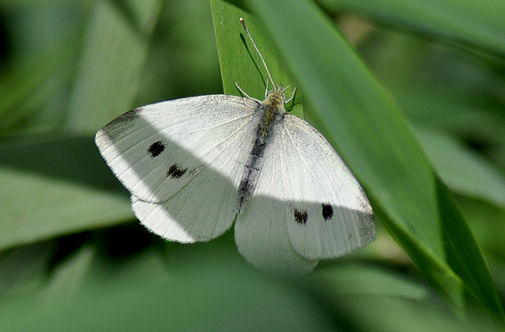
The real-world length of the cabbage white butterfly at (240, 177) comes to approximately 46 mm.
